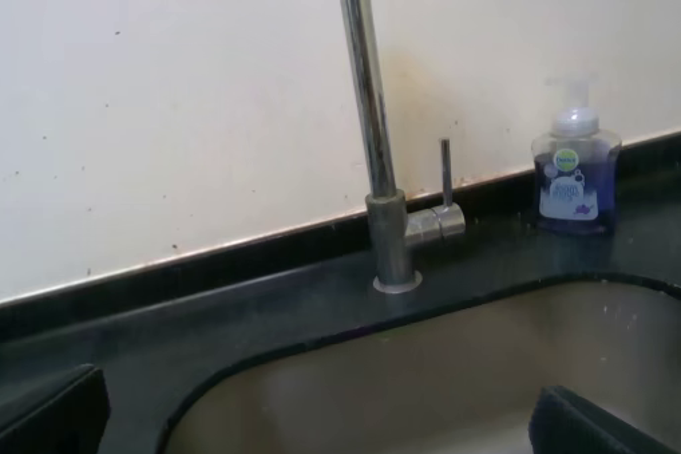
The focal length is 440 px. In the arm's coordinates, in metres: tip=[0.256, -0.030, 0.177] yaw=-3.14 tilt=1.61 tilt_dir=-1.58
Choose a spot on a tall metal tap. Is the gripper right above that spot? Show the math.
Tall metal tap: pixel (361, 107)
Going straight down, the gripper lands: below the image
Offset right in the image ≈ 0.034 m
Offset up in the image ≈ 0.328 m
Image right, in the arm's axes = (cos(yaw), sin(yaw)) = (cos(-3.14), sin(-3.14)) = (-1.000, -0.002)
Image up, in the arm's axes = (-sin(yaw), cos(yaw)) = (0.002, -1.000)
Move = offset right × image right + offset up × image up = 0.034 × (-1.000, -0.002) + 0.328 × (0.002, -1.000) = (-0.033, -0.328) m
Goal = tip + move = (0.256, -0.030) + (-0.033, -0.328) = (0.223, -0.358) m
Distance to move = √((-0.033)² + (-0.328)²) = 0.330 m
Lined up (within 0.02 m)? 0.330 ≥ 0.02, so no
